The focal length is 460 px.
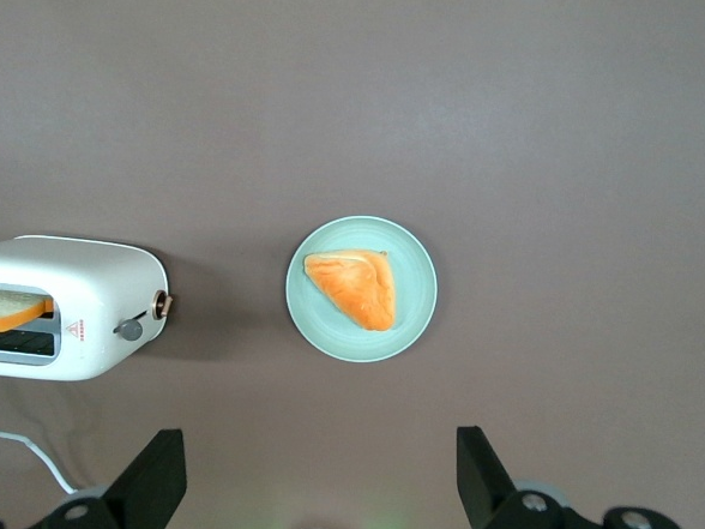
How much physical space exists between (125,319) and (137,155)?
8.93 inches

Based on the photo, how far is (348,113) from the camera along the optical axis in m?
0.591

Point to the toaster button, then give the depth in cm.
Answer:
[128, 329], 50.2 cm

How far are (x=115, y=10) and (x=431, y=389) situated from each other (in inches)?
25.58

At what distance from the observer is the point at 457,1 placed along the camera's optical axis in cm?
56.4

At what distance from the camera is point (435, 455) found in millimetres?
677

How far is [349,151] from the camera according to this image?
1.969ft

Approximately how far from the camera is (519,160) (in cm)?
59.7

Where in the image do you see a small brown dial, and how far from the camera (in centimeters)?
[158,302], 59.8 centimeters

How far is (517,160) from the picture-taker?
0.597 metres

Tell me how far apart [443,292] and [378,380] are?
157 mm

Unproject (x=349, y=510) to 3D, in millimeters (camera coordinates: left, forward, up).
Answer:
(4, 698, -374)

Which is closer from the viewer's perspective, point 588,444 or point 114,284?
point 114,284

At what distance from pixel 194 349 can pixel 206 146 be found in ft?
0.927

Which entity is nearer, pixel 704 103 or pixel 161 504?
pixel 161 504

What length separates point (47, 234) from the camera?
0.632 m

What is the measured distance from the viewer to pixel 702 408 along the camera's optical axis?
2.146ft

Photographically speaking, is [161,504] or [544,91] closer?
[161,504]

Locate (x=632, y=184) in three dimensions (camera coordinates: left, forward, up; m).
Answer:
(-0.366, 0.598, 0.105)
